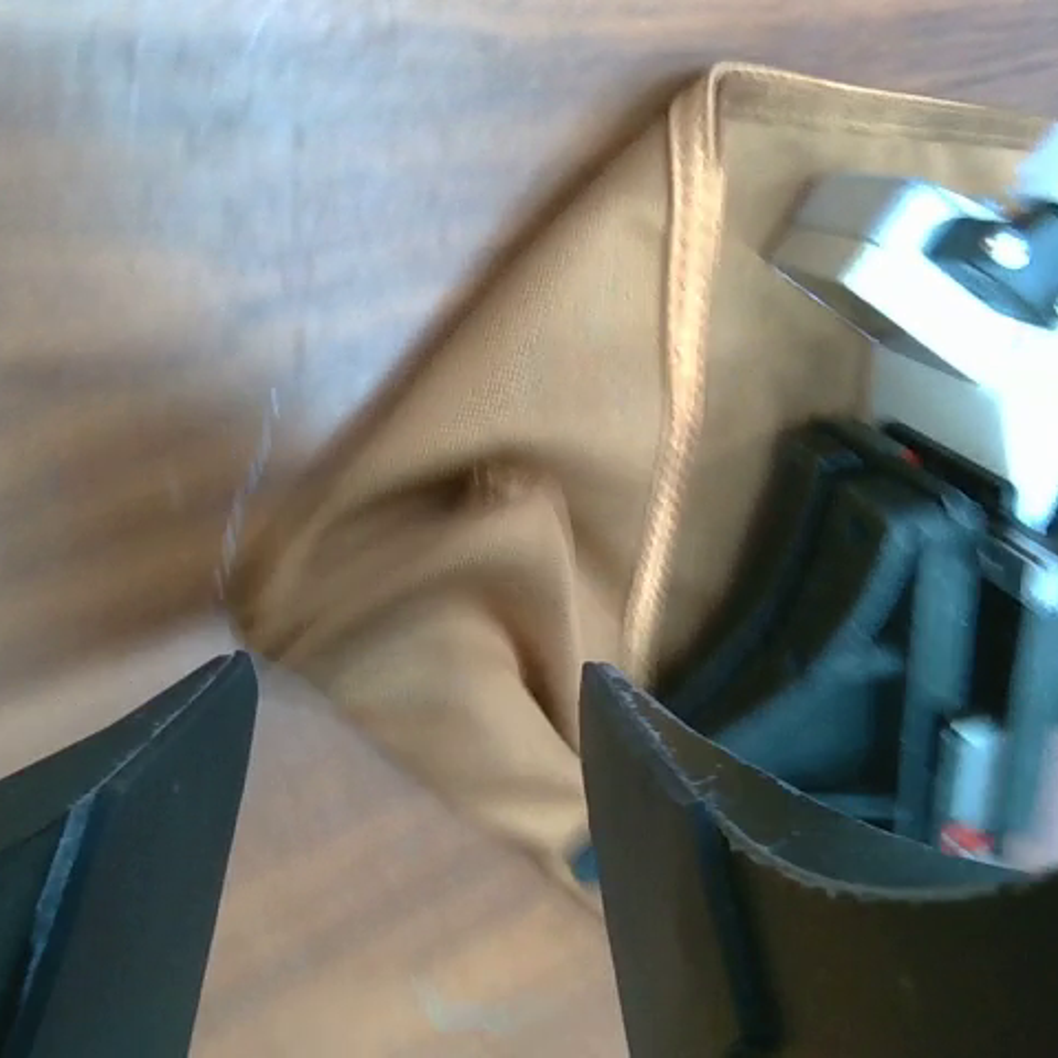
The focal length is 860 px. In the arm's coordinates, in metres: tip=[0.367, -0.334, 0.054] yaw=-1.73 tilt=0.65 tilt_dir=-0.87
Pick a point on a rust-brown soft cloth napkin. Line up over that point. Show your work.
Rust-brown soft cloth napkin: pixel (532, 512)
Spot straight below the gripper: (346, 601)
Error right in the picture ~ 0.036 m
Error up in the picture ~ 0.018 m
Picture right, in the arm's axes = (cos(yaw), sin(yaw)) = (cos(-1.73), sin(-1.73)) = (-0.159, -0.987)
Picture up, in the arm's axes = (-sin(yaw), cos(yaw)) = (0.987, -0.159)
Move = error right * picture right + error up * picture up = 0.036 * (-0.159, -0.987) + 0.018 * (0.987, -0.159) = (0.012, -0.038) m
Target = tip + move = (0.367, -0.334) + (0.012, -0.038) = (0.379, -0.372) m
Distance to move = sqrt(0.012**2 + (-0.038)**2) = 0.040 m
Lined up to begin with (within 0.02 m)? 0.040 >= 0.02, so no
